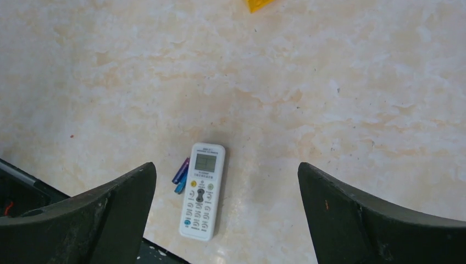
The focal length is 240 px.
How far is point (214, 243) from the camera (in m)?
0.334
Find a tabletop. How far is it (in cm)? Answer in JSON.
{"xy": [329, 110], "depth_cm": 32.9}
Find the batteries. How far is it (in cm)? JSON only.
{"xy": [180, 177], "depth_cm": 35.2}
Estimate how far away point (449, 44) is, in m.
0.311
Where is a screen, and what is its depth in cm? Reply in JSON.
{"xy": [204, 161], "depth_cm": 33.3}
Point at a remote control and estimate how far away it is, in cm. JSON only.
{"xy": [203, 190], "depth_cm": 32.5}
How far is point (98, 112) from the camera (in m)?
0.412
